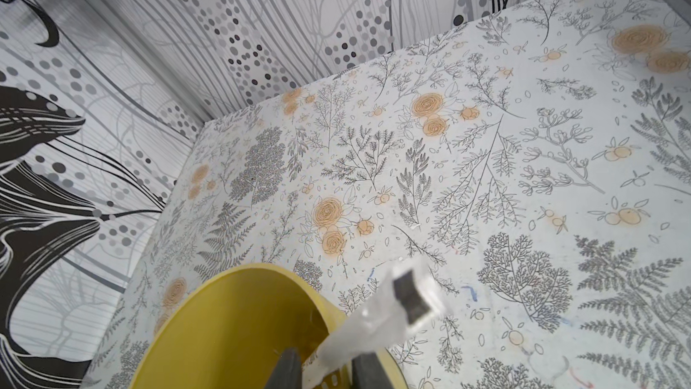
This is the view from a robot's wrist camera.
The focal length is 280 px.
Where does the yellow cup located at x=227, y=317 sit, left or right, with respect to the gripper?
Left.
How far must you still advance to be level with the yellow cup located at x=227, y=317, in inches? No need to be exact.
It's 2 inches.
